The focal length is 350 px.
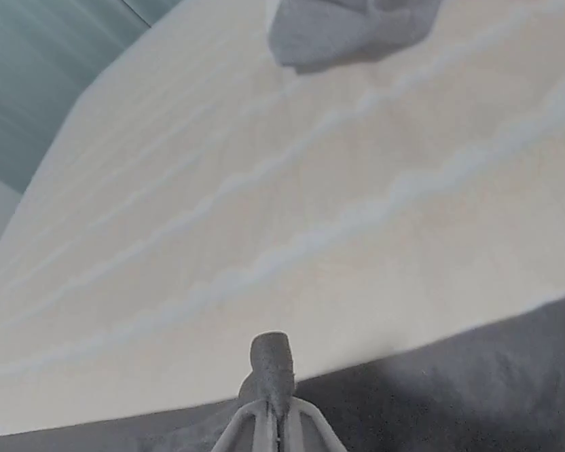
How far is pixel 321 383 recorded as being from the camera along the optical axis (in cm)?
12.2

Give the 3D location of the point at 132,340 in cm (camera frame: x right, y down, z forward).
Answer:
(-10.5, 8.0, 22.8)

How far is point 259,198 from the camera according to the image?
8.76 inches

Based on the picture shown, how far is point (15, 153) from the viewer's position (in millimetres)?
1867

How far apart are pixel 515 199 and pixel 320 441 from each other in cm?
11.8

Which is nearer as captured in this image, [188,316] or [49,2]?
[188,316]

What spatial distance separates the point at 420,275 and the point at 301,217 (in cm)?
7.6

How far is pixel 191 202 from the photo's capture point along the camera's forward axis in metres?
0.27

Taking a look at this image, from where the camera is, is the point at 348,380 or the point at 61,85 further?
the point at 61,85

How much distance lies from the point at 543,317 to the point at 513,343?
0.042 ft

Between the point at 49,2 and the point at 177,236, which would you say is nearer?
the point at 177,236

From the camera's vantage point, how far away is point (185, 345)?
0.19 metres

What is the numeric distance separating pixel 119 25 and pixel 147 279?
1540 mm

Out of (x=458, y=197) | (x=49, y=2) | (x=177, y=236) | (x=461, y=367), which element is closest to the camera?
(x=461, y=367)

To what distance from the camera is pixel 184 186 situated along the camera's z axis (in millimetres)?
292

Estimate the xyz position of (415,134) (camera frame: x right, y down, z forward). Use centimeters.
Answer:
(7.0, -4.8, 17.5)

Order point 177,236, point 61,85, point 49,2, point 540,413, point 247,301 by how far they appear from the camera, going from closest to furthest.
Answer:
point 540,413
point 247,301
point 177,236
point 49,2
point 61,85

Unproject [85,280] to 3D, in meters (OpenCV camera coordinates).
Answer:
(-0.197, 0.055, 0.320)

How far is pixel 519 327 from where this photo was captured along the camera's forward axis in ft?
0.32

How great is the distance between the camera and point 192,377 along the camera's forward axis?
0.18 meters

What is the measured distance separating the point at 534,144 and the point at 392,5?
141 mm

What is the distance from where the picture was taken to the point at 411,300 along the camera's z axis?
5.29 inches

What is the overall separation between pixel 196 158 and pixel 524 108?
0.25 m
